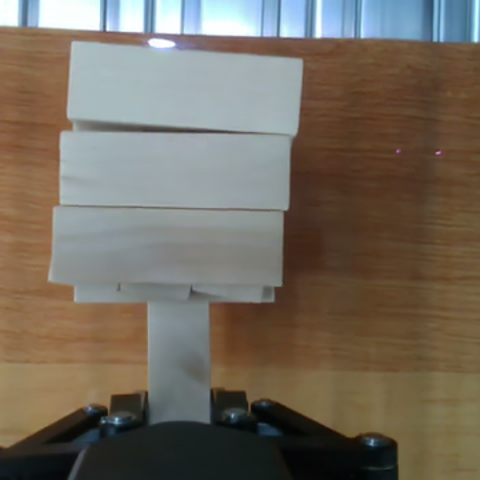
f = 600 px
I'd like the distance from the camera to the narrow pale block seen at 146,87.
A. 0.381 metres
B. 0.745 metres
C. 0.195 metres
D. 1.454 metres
C
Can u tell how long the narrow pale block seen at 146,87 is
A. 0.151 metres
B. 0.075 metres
B
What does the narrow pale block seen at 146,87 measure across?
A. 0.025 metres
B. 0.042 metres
A
